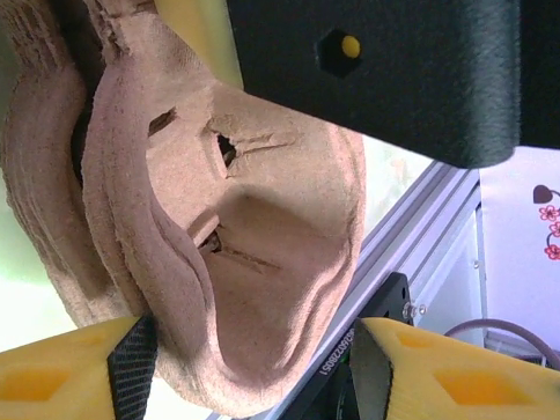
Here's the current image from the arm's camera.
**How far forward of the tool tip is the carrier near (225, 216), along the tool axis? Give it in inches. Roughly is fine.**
3 in

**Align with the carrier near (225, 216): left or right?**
left

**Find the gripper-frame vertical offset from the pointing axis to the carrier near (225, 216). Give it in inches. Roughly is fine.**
down: 1 in

